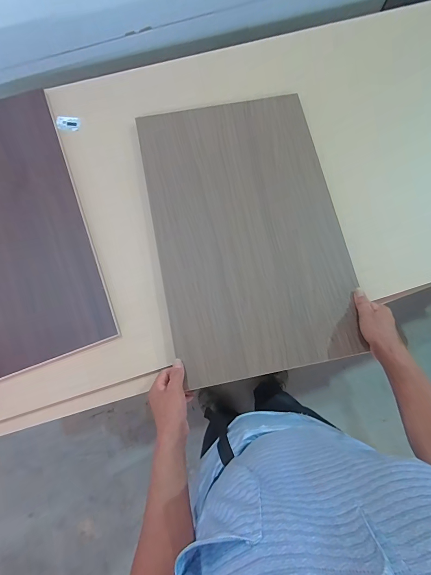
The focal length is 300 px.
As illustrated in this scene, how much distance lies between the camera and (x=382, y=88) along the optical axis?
129.8 centimetres

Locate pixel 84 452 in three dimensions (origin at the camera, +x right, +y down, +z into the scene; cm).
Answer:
(-62.1, 78.3, 142.7)

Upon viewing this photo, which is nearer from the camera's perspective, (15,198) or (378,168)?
(15,198)

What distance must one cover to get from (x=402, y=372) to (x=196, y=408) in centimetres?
113.2

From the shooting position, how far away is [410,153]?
1.296m

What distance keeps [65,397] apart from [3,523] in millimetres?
1250

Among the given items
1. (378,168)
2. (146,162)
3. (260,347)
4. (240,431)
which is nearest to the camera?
(240,431)

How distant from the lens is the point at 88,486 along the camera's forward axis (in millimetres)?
1422

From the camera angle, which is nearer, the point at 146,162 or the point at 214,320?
the point at 214,320

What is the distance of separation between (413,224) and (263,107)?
113.2cm

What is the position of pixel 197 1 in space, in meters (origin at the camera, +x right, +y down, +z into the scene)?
(-0.087, -1.413, 1.487)

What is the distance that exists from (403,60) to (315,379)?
1.438m

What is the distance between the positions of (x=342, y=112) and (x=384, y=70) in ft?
0.769

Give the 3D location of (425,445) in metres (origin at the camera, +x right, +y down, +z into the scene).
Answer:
(0.326, 0.245, 0.467)

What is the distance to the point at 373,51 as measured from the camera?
1259 mm

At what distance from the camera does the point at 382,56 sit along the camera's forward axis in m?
1.252

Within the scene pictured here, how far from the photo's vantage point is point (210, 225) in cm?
68.5

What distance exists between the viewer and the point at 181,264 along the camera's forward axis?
664 millimetres

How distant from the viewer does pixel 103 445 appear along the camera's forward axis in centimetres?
145.1

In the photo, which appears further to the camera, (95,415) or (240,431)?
(95,415)

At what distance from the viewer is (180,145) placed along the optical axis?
737 mm

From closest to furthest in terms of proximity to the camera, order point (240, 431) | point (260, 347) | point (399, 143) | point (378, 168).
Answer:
point (240, 431), point (260, 347), point (399, 143), point (378, 168)

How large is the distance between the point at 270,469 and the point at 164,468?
203 millimetres
